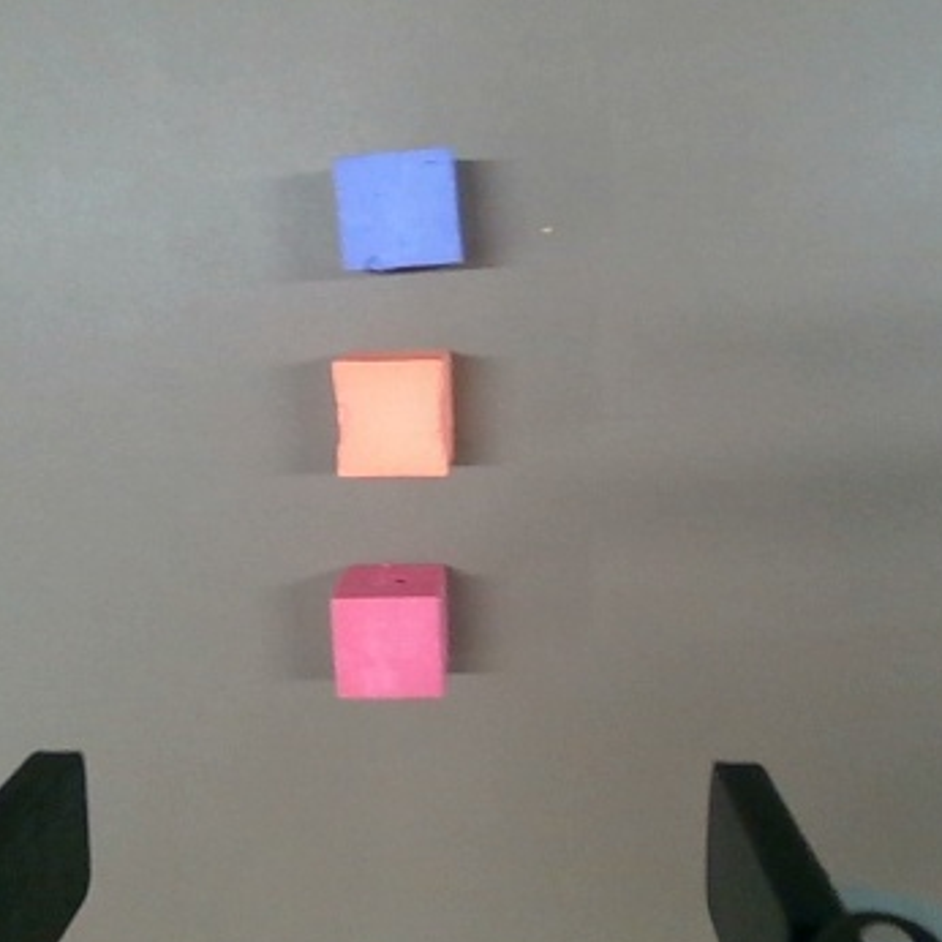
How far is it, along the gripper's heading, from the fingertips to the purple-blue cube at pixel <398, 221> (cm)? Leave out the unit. 39.7
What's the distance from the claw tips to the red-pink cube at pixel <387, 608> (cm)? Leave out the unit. 42.3
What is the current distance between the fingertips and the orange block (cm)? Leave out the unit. 41.1
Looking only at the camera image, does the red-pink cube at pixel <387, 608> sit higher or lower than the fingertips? higher
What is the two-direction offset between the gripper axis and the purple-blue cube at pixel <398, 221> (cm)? left: 2.5, then up: 13.2
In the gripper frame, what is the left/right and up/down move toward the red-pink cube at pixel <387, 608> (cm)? left: 3.4, then down: 7.7
